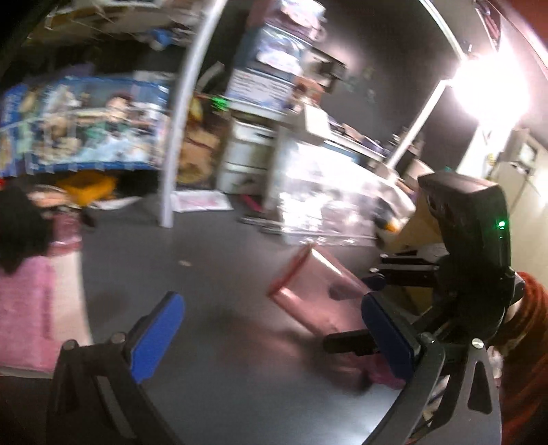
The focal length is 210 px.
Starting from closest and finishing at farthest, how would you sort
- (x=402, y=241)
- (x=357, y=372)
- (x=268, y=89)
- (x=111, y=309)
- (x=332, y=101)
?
(x=111, y=309) < (x=357, y=372) < (x=268, y=89) < (x=402, y=241) < (x=332, y=101)

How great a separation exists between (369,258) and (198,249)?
284 mm

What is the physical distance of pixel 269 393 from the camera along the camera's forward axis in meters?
0.14

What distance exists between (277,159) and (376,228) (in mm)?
255

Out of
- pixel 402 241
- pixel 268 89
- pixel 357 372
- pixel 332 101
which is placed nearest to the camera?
pixel 357 372

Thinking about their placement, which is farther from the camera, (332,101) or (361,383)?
(332,101)

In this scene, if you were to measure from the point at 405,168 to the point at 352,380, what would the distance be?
65.6cm

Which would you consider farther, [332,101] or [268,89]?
[332,101]

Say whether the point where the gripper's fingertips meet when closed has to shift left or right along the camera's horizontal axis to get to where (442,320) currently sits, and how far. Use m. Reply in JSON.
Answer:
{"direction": "right", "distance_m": 0.101}

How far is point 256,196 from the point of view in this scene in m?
0.36

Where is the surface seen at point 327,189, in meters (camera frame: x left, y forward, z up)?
(-0.090, 0.333, 0.065)

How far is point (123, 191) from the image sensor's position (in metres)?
0.25

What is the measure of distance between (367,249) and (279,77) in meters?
0.33

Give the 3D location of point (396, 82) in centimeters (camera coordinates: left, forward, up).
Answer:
(-36.9, 42.7, 43.8)

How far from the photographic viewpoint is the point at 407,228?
31.6cm

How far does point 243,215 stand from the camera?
0.31 m

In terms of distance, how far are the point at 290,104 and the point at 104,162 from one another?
28.1cm

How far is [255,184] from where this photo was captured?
1.132 feet

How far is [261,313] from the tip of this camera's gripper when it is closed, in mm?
82

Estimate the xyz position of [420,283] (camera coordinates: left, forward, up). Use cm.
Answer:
(-13.5, 15.4, -5.0)

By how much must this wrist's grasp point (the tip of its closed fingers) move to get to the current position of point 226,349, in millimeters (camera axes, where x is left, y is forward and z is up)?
(38, 24, -67)

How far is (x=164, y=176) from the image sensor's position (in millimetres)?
195

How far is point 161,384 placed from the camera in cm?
10.9

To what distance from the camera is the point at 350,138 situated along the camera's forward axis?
34.3cm

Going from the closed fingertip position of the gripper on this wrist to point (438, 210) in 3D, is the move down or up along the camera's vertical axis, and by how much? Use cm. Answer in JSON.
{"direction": "up", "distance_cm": 4.6}

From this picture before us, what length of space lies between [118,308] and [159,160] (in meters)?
0.16
